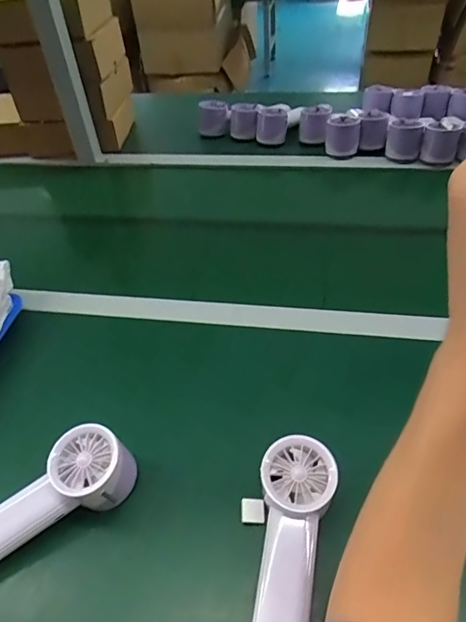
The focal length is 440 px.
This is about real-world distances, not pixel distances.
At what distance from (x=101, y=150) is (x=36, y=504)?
76.1 cm

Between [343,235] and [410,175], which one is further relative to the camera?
[410,175]

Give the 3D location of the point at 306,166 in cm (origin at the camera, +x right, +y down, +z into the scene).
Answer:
(14.2, -27.9, 85.4)

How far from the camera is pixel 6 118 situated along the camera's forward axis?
92.9 cm

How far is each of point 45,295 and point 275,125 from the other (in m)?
0.559

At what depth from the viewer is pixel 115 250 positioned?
84.6cm

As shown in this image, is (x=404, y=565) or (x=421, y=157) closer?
(x=404, y=565)

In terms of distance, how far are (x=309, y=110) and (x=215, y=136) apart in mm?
202

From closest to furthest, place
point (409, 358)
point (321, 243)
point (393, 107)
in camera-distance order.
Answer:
1. point (409, 358)
2. point (321, 243)
3. point (393, 107)

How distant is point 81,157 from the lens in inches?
36.35

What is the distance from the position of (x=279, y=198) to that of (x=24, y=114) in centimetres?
55.2

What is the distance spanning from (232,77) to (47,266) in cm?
225.7

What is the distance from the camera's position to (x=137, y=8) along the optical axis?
2148mm

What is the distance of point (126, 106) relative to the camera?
102.4cm

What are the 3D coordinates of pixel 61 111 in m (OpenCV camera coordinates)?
(-0.335, -0.390, 0.865)

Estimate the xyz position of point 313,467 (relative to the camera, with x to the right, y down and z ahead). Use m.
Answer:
(0.069, 0.135, 0.382)

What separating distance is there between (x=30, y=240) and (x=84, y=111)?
0.922 ft

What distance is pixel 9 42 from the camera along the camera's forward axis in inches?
31.29

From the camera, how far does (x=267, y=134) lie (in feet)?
3.038

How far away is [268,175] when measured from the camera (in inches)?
34.51

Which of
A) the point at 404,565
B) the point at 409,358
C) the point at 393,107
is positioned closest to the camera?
the point at 404,565

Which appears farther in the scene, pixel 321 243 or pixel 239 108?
pixel 239 108

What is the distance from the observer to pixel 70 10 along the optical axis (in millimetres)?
759
